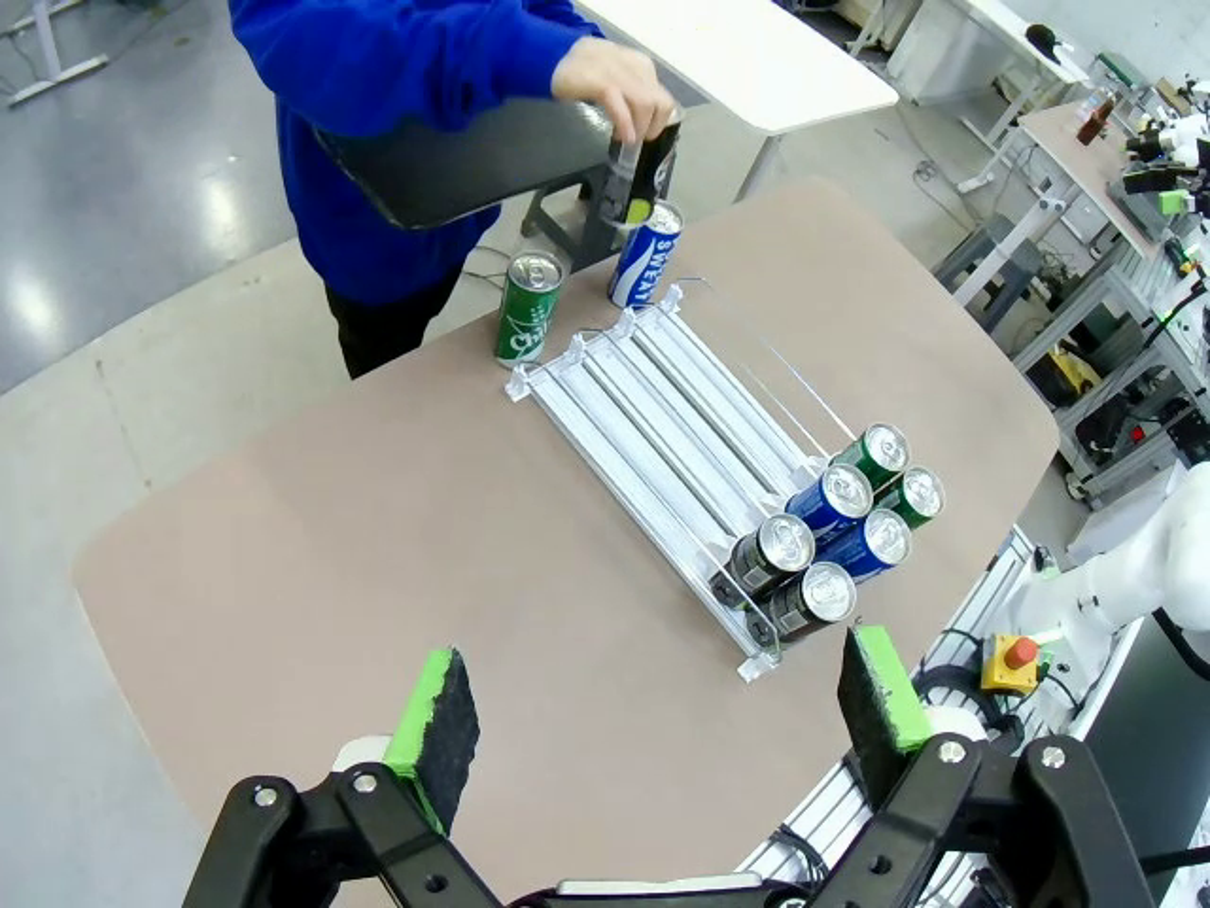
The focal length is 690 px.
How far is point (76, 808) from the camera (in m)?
1.004
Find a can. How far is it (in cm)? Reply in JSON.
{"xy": [535, 273], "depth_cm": 60.9}
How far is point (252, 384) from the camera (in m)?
1.559
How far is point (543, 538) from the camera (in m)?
0.637
